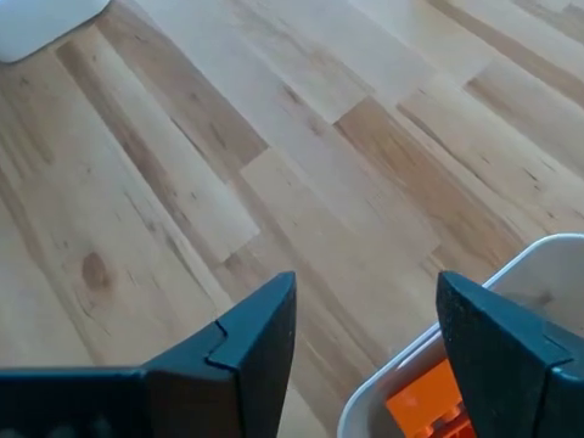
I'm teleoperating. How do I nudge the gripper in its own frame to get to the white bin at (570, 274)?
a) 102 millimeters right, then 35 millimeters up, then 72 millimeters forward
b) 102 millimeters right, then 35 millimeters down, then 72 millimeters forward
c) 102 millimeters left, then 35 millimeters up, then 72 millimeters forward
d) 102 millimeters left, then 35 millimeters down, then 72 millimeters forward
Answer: b
